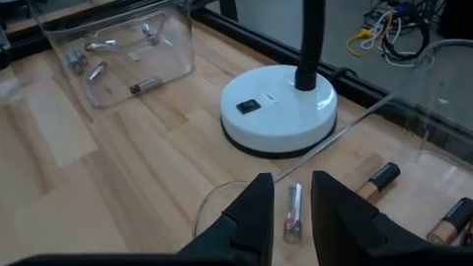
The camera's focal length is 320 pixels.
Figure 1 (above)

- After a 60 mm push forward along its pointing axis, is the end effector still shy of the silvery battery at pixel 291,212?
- yes
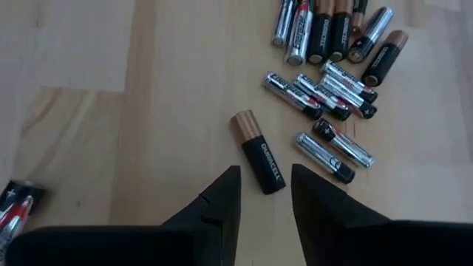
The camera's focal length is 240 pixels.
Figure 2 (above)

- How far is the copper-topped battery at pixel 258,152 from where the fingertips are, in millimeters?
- 28 mm away.
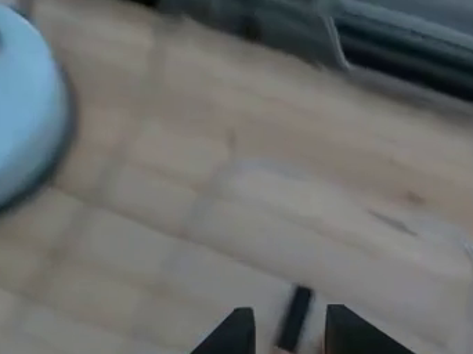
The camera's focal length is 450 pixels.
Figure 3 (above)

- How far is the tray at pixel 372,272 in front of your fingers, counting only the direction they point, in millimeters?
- I'd say 103 mm.
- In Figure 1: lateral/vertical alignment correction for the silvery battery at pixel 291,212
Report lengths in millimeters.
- Move 19 mm right and 95 mm down.
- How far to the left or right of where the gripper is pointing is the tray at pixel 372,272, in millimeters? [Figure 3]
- It comes to 54 mm right.
